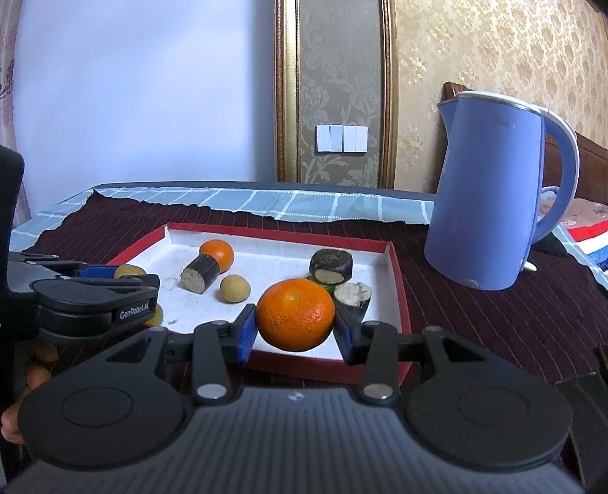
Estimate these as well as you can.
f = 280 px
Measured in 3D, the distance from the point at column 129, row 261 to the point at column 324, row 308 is 0.30 m.
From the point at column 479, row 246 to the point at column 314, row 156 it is 0.71 m.
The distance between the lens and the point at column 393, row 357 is 0.07 m.
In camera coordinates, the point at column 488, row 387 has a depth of 0.05 m.
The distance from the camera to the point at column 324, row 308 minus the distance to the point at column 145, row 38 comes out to -0.63 m.
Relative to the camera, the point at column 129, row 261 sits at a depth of 0.32 m.
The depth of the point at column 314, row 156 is 0.91 m.
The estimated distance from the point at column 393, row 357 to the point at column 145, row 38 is 1.21 m.
